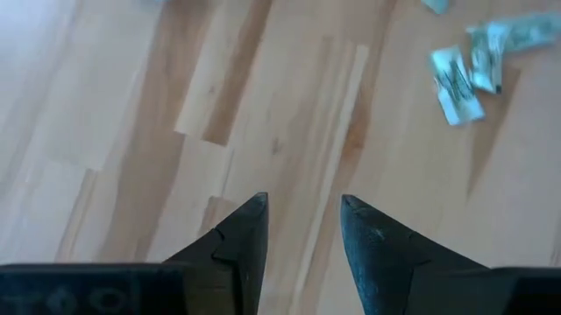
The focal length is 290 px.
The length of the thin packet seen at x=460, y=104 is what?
about 6.1 cm

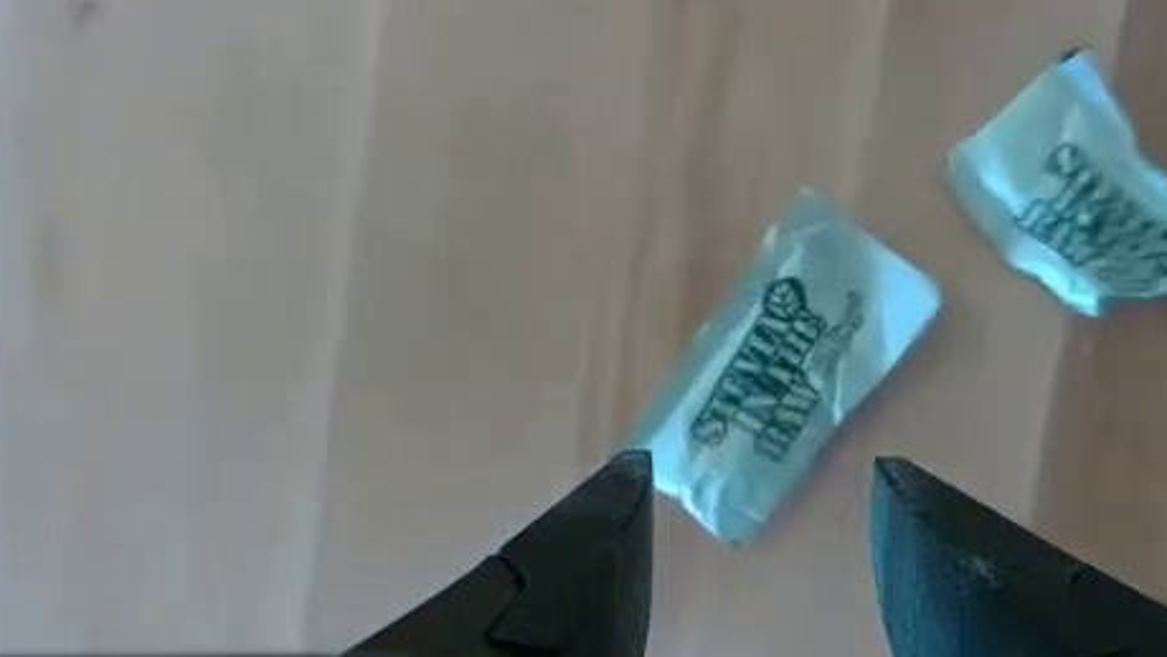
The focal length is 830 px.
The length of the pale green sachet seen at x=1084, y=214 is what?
about 4.4 cm

